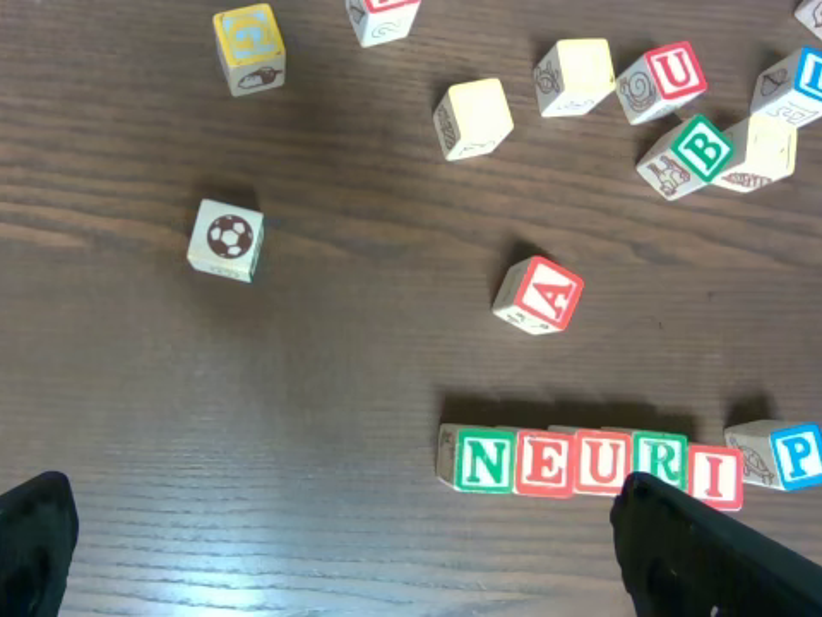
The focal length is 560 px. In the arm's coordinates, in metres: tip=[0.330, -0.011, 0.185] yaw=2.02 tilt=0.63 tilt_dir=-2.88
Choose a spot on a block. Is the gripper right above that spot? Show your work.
Block: at (261, 35)
Spot straight below the gripper: (286, 436)
Gap right in the image ≈ -0.020 m
Gap up in the image ≈ 0.198 m
Image right, in the arm's axes = (cos(yaw), sin(yaw)) = (cos(2.02), sin(2.02)) = (-0.434, 0.901)
Image up, in the arm's axes = (-sin(yaw), cos(yaw)) = (-0.901, -0.434)
Move = gap right × image right + gap up × image up = -0.020 × (-0.434, 0.901) + 0.198 × (-0.901, -0.434) = (-0.170, -0.104) m
New position = tip + move = (0.330, -0.011) + (-0.170, -0.104) = (0.160, -0.115) m
Distance to move = √((-0.170)² + (-0.104)²) = 0.199 m
Lined up (within 0.02 m)? 0.199 ≥ 0.02, so no
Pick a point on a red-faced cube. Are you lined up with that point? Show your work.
Red-faced cube: at (714, 461)
Spot straight below the gripper: (286, 436)
Gap right in the image ≈ 0.213 m
Gap up in the image ≈ -0.010 m
Image right, in the arm's axes = (cos(yaw), sin(yaw)) = (cos(2.02), sin(2.02)) = (-0.434, 0.901)
Image up, in the arm's axes = (-sin(yaw), cos(yaw)) = (-0.901, -0.434)
Move = gap right × image right + gap up × image up = 0.213 × (-0.434, 0.901) + (-0.010) × (-0.901, -0.434) = (-0.083, 0.196) m
New position = tip + move = (0.330, -0.011) + (-0.083, 0.196) = (0.247, 0.185) m
Distance to move = √((-0.083)² + 0.196²) = 0.213 m
Lined up (within 0.02 m)? 0.213 ≥ 0.02, so no
